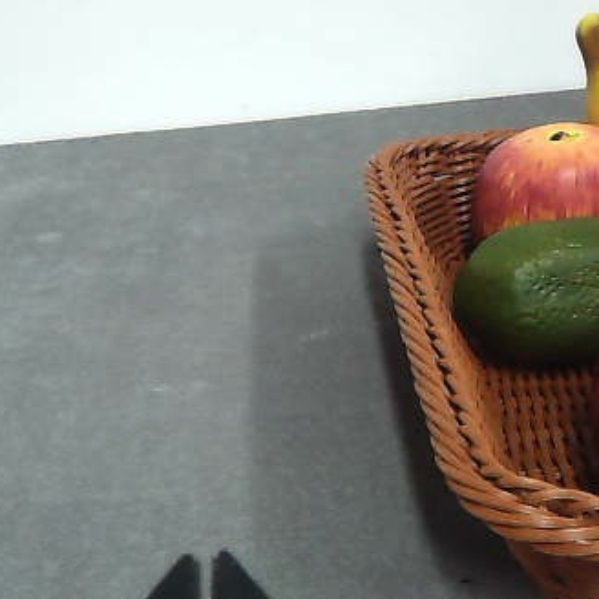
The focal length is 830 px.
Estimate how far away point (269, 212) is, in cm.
53.2
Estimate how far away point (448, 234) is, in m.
0.43
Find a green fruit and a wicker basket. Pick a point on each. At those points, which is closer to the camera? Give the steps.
Green fruit: at (545, 291), depth ≈ 30.8 cm
Wicker basket: at (515, 488), depth ≈ 20.8 cm
Depths: 20.8 < 30.8
Closer to the camera: wicker basket
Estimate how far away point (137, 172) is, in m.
0.63
